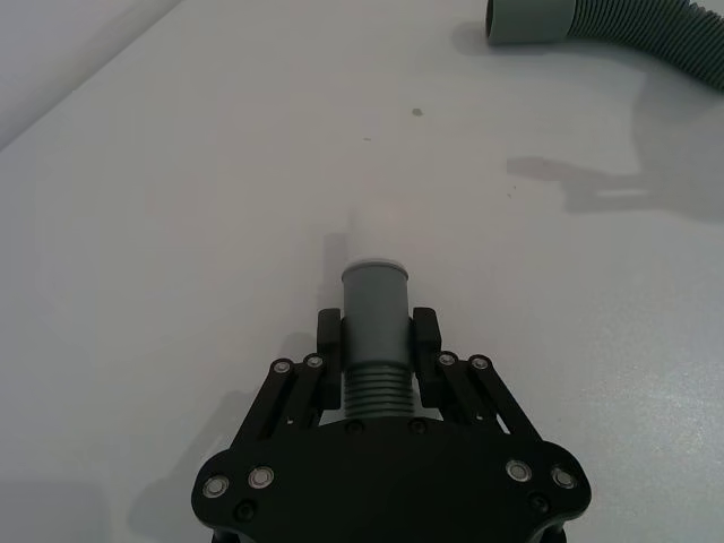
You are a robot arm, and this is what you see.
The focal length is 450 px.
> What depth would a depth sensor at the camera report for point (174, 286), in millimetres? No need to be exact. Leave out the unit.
166
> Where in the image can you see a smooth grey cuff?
(373, 311)
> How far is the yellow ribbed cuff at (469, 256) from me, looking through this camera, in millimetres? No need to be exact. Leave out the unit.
can't see any yellow ribbed cuff
